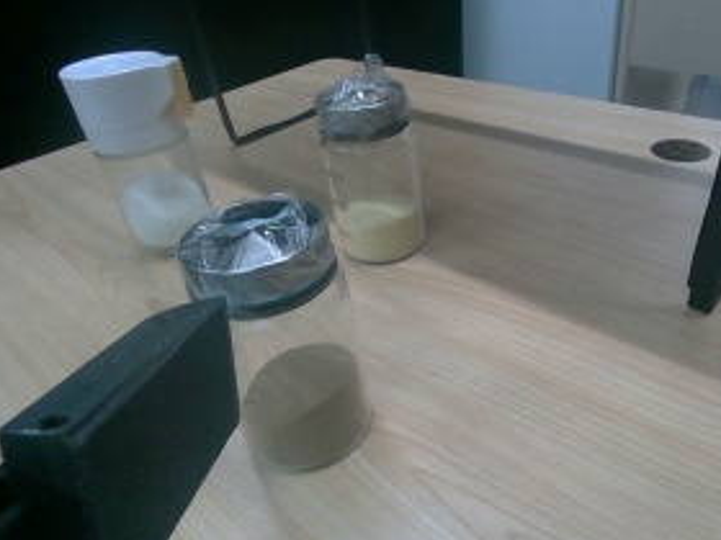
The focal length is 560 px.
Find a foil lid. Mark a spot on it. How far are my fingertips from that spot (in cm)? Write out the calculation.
Where the fingertips would meet: pixel (486, 313), depth ≈ 11.2 cm
Foil lid: pixel (361, 106), depth ≈ 32.7 cm
Forward = object depth - fingertip depth = 32.7 - 11.2 = 21.5 cm
Right of the fingertips ≈ -5.6 cm
Down from the fingertips ≈ -10.8 cm
Total distance = √(forward² + right² + down²) = √(21.5² + (-5.6)² + (-10.8)²) = 24.7 cm
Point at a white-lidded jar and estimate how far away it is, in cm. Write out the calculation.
Location: (127, 88)
Edge pixels: (100, 166), (185, 129)
Size in the image = √((185 - 100)² + (166 - 129)²) = 93 px
True size ≈ 6.2 cm
Depth = focal length × true size / size in the image = 560 × 6.2 / 93 = 37.3 cm
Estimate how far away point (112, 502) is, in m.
0.06
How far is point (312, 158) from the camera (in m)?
0.55
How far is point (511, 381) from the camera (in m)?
0.29
